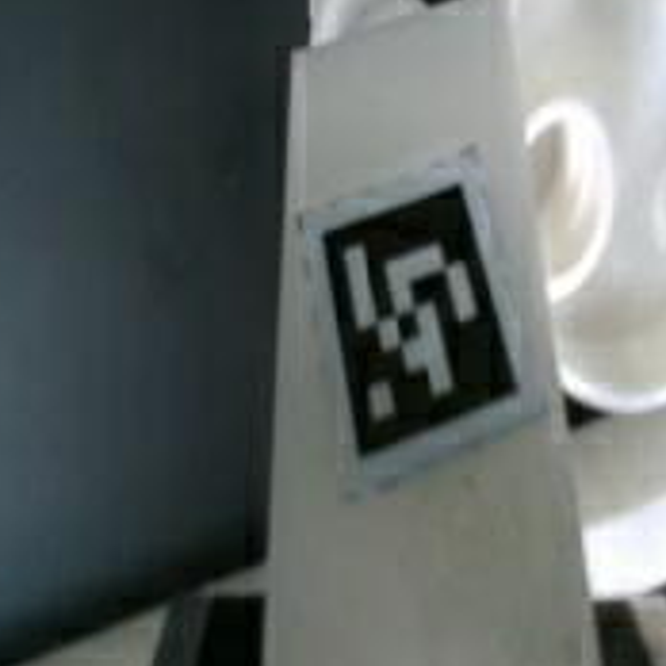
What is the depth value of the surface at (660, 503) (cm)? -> Seen from the camera, the surface at (660, 503) lies at a depth of 18.2 cm.
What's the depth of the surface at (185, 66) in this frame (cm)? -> The surface at (185, 66) appears at a camera distance of 16.9 cm.
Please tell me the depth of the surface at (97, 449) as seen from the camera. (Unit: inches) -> The surface at (97, 449) has a depth from the camera of 7.6 in.
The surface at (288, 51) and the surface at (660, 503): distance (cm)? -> The surface at (288, 51) and the surface at (660, 503) sit about 13.6 cm from each other.
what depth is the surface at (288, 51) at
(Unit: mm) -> Relative to the camera, the surface at (288, 51) sits at a depth of 170 mm.
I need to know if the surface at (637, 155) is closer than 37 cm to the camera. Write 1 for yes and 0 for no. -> 1
